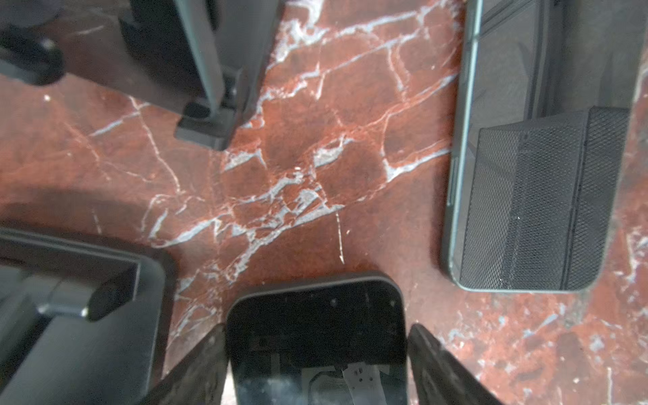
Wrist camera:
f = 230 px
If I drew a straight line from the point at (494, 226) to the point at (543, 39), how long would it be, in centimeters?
7.1
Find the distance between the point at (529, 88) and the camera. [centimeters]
9.1
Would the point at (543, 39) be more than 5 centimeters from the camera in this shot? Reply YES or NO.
YES.
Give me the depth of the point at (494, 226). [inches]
3.8
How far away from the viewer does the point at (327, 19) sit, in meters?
0.089
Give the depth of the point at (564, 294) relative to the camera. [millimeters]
110
